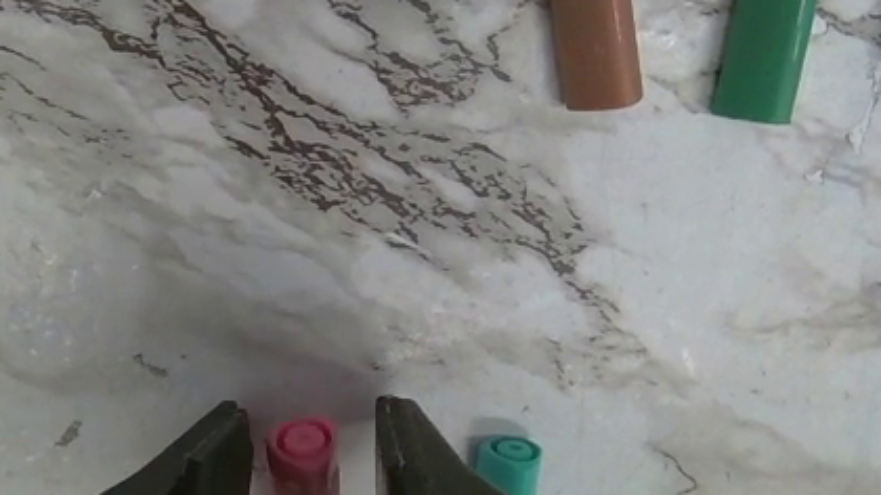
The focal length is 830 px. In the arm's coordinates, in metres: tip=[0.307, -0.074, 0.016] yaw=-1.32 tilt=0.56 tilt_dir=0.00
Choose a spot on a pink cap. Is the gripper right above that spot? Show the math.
Pink cap: at (305, 489)
Where the gripper would land: (309, 417)
Gap right in the image ≈ -0.003 m
Gap up in the image ≈ -0.007 m
Image right, in the arm's axes = (cos(yaw), sin(yaw)) = (cos(-1.32), sin(-1.32)) = (0.248, -0.969)
Image up, in the arm's axes = (-sin(yaw), cos(yaw)) = (0.969, 0.248)
Move = gap right × image right + gap up × image up = -0.003 × (0.248, -0.969) + (-0.007) × (0.969, 0.248) = (-0.008, 0.001) m
New position = tip + move = (0.307, -0.074) + (-0.008, 0.001) = (0.299, -0.073) m
Length of the move = √((-0.008)² + 0.001²) = 0.008 m
Lined up (within 0.02 m)? 0.008 < 0.02, so yes
